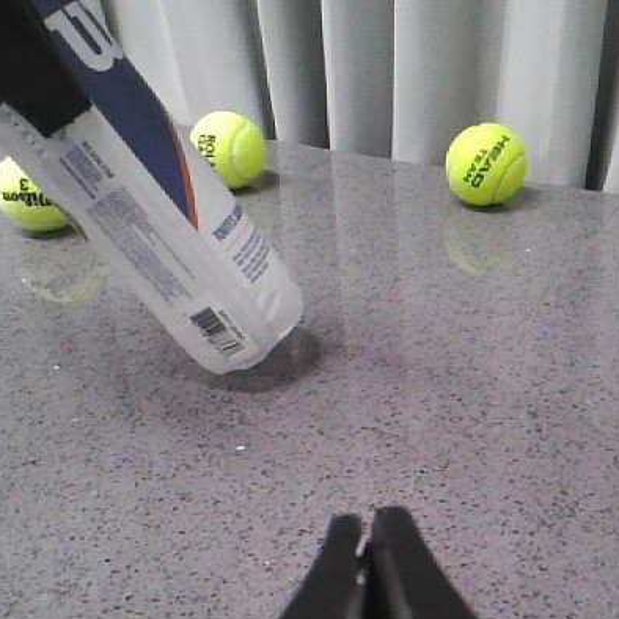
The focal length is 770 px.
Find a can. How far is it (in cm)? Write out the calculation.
Pixel: (153, 219)
Edge pixels: (54, 201), (160, 102)
Size in the image = sqrt((160 - 54)^2 + (201 - 102)^2) = 145 px
Actual size ≈ 6.8 cm
Distance from the camera = focal length * actual size / size in the image = 770 * 6.8 / 145 = 36.1 cm
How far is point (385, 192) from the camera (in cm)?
68.7
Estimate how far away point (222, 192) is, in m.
0.40
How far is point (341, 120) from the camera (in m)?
0.77
